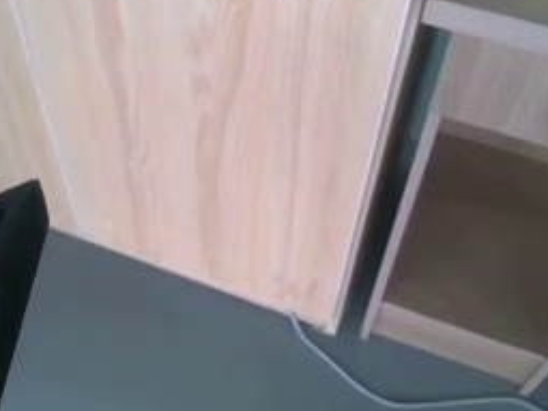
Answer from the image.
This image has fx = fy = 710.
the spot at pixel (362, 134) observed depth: 0.738 metres
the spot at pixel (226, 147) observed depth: 0.825 metres
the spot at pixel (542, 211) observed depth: 1.150 metres
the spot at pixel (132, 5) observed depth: 0.714 metres
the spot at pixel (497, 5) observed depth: 0.596 metres
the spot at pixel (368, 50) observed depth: 0.658 metres
